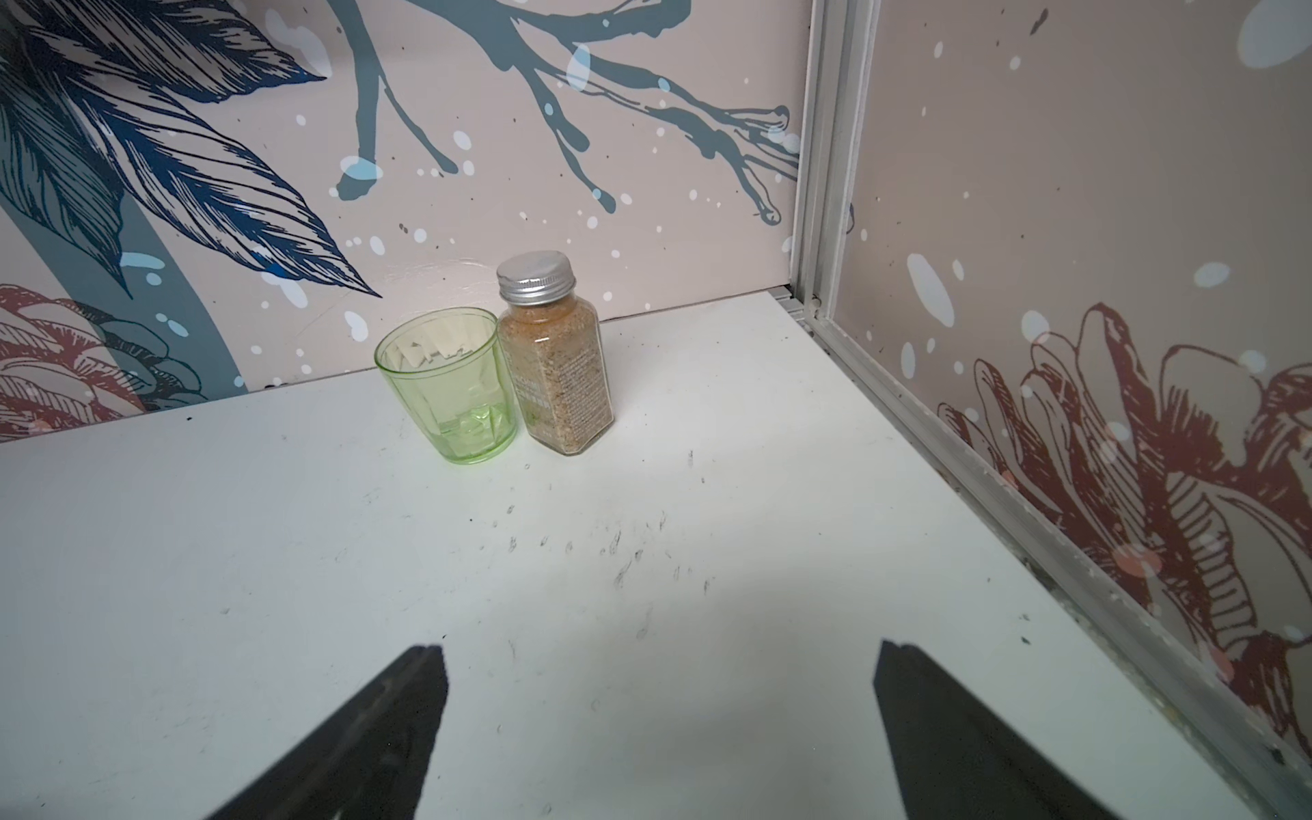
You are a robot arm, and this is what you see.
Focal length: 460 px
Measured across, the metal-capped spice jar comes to 5.7 cm.
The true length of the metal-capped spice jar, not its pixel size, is 12.0 cm.
